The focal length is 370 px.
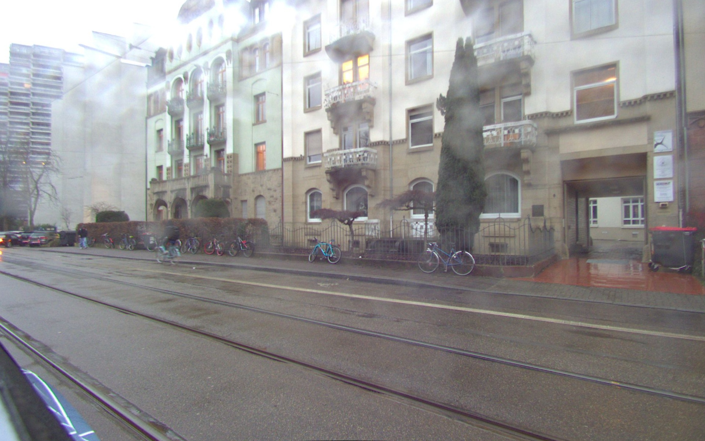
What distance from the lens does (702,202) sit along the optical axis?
39.8ft

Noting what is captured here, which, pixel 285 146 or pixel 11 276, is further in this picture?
pixel 285 146

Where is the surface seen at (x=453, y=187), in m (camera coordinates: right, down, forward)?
(3.38, -0.96, 11.60)

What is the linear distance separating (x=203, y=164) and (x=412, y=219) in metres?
20.4

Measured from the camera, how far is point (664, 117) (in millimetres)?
12600

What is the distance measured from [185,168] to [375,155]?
19.2 m

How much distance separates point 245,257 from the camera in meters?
17.2

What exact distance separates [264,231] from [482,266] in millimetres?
13604

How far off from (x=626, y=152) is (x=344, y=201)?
42.8 feet

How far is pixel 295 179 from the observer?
78.1 feet

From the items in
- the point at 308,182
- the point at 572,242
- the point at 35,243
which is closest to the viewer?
the point at 572,242

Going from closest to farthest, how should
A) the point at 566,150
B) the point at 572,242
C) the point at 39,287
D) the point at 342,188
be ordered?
1. the point at 39,287
2. the point at 566,150
3. the point at 572,242
4. the point at 342,188

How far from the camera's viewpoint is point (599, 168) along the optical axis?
14468 mm

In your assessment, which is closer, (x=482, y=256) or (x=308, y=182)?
(x=482, y=256)

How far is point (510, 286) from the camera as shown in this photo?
387 inches

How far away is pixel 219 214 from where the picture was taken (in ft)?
71.5

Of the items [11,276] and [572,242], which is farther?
[572,242]

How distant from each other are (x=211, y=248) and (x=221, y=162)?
12.8 metres

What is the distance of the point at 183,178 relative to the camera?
28405 millimetres

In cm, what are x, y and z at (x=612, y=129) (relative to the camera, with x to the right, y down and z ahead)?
(977, -320, 1350)

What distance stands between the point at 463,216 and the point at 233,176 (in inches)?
790

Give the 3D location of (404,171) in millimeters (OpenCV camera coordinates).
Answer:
(2968, -2411, 19079)

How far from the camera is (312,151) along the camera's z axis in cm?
2332
